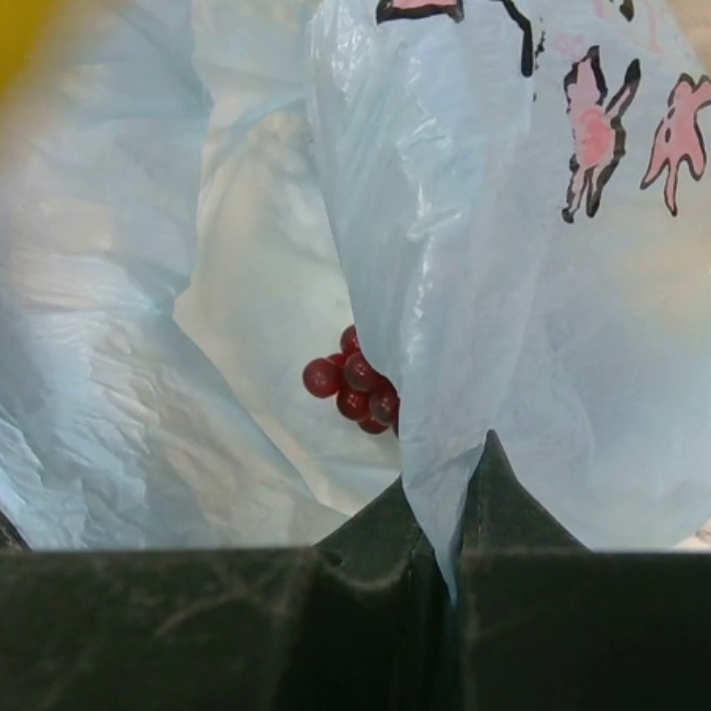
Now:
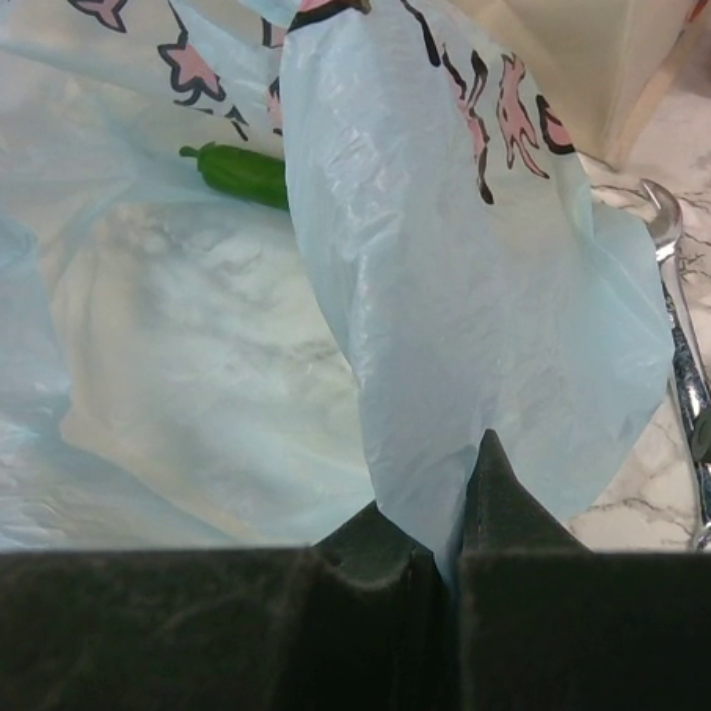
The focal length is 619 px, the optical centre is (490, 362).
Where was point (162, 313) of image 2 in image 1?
[286, 232]
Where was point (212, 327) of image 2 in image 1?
[333, 259]
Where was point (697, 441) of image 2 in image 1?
out of view
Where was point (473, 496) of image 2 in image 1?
on the gripper
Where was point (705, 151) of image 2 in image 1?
out of view
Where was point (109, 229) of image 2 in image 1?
[252, 137]
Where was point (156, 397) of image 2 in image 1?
[260, 312]
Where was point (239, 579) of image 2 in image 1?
on the gripper
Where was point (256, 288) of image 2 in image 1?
hidden
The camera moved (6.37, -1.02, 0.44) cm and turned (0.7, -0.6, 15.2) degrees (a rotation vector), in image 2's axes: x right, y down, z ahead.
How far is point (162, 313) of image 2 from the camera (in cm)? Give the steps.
Match in image 1: (286, 232)
Lens distortion: small
Corrected for the turn = (286, 232) rotated by (-0.7, 0.6, -15.2) degrees = (268, 297)
Shift in x = 268 - 162 = 106 px
Pixels from centre = 268 - 490 = -222 px
Depth = (focal length × move right - pixels from centre × move ahead) / shift = (619 × 6.37 - (-222) × 0.44) / 106 = (3943.03 - (-97.68)) / 106 = 4040.71 / 106 = 38.1 cm
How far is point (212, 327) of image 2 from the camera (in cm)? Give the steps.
Match in image 1: (333, 259)
Lens distortion: small
Corrected for the turn = (333, 259) rotated by (-0.7, 0.6, -15.2) degrees = (320, 311)
Shift in x = 320 - 212 = 108 px
Pixels from centre = 320 - 490 = -170 px
Depth = (focal length × move right - pixels from centre × move ahead) / shift = (619 × 6.37 - (-170) × 0.44) / 108 = (3943.03 - (-74.8)) / 108 = 4017.83 / 108 = 37.2 cm
